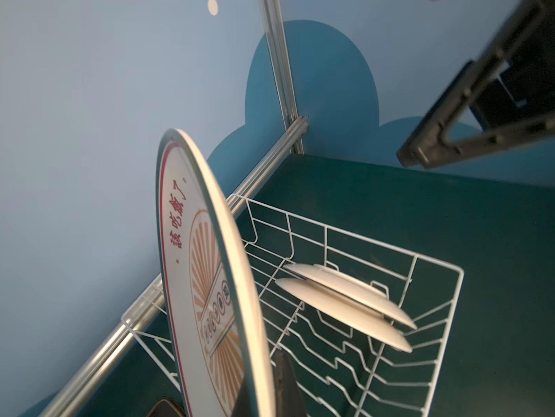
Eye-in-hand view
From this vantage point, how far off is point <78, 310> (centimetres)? 37.2 cm.
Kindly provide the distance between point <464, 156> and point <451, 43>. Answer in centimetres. 48.0 cm.
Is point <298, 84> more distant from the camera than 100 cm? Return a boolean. False
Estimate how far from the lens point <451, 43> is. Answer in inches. 18.3 in.
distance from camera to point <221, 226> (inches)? 3.0 in.
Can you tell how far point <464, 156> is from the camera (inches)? 5.0 in.
